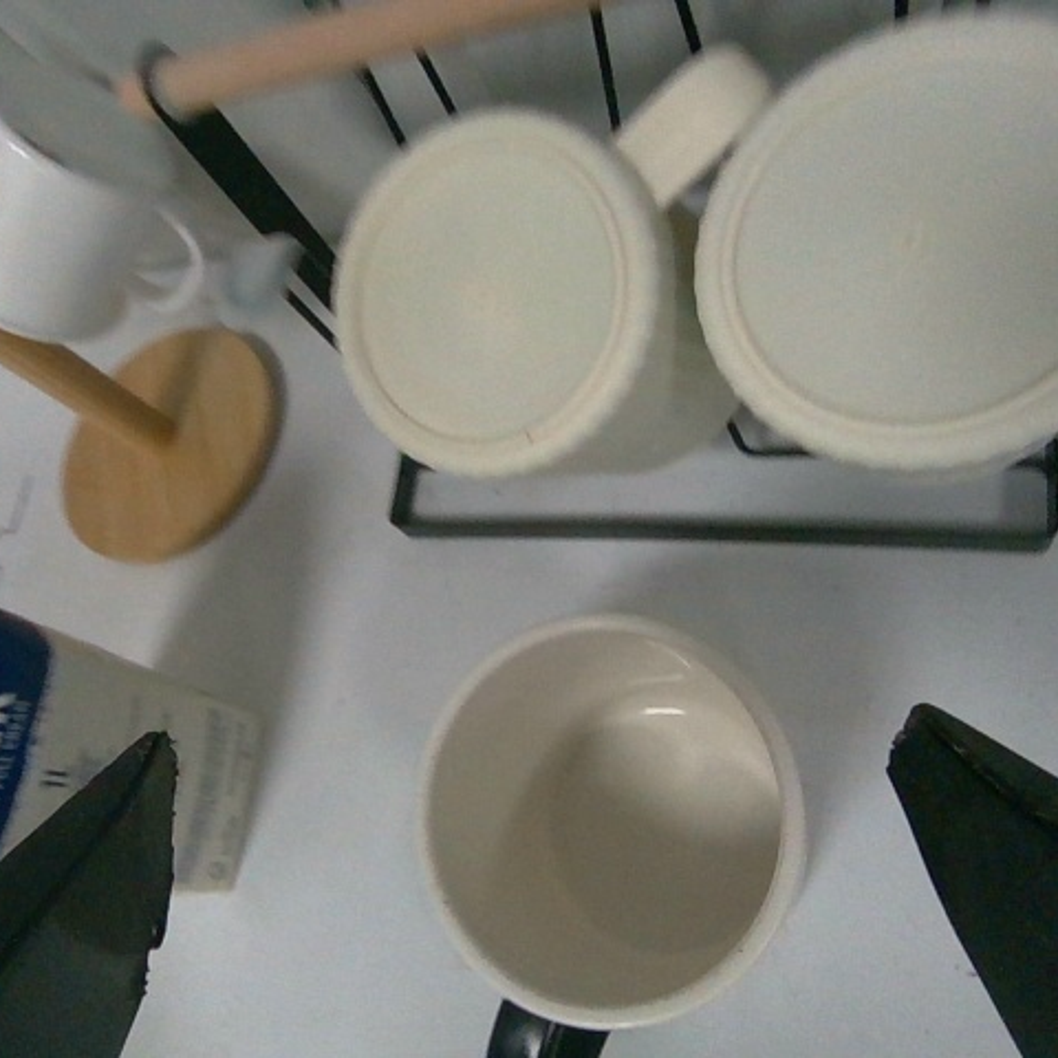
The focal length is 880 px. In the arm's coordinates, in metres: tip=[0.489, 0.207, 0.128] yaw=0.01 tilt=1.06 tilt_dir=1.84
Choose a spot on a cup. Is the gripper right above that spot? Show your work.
Cup: pixel (613, 818)
Spot straight below the gripper: (725, 895)
Gap right in the image ≈ -0.031 m
Gap up in the image ≈ 0.023 m
Image right, in the arm's axes = (cos(yaw), sin(yaw)) = (cos(0.01), sin(0.01)) = (1.000, 0.010)
Image up, in the arm's axes = (-sin(yaw), cos(yaw)) = (-0.010, 1.000)
Move = gap right × image right + gap up × image up = -0.031 × (1.000, 0.010) + 0.023 × (-0.010, 1.000) = (-0.031, 0.023) m
Goal = tip + move = (0.489, 0.207) + (-0.031, 0.023) = (0.458, 0.230) m
Length of the move = √((-0.031)² + 0.023²) = 0.039 m
Lined up (within 0.02 m)? 0.039 ≥ 0.02, so no
